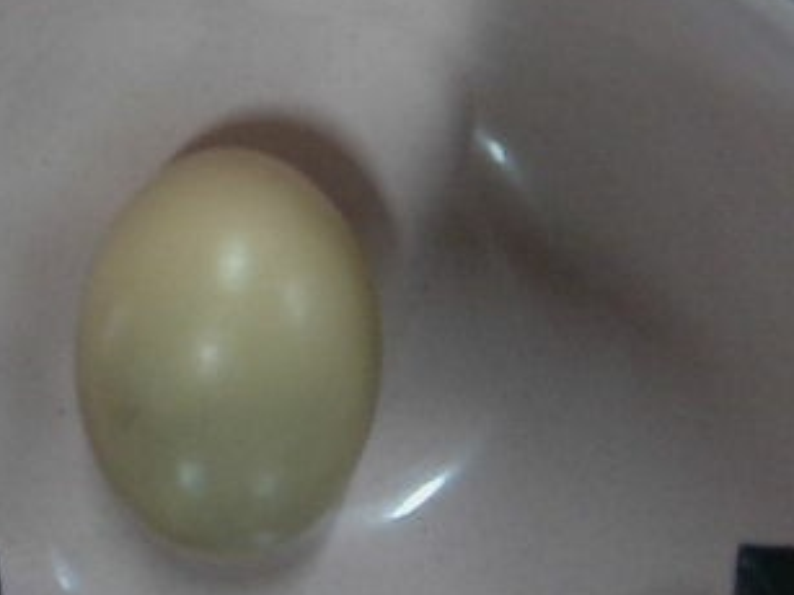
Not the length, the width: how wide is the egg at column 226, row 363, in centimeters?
4 cm
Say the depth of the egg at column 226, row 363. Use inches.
6 in
